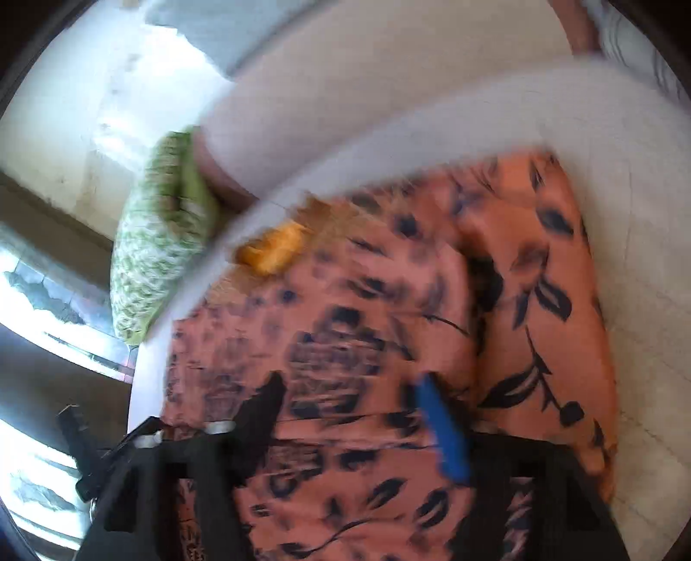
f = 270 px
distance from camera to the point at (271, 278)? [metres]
0.253 m
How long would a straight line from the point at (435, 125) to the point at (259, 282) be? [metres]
0.260 m
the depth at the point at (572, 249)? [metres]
0.099 m
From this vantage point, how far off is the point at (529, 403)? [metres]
0.096 m
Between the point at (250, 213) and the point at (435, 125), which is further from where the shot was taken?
the point at (250, 213)
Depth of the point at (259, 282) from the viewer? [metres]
0.266 m
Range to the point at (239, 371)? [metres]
0.217 m
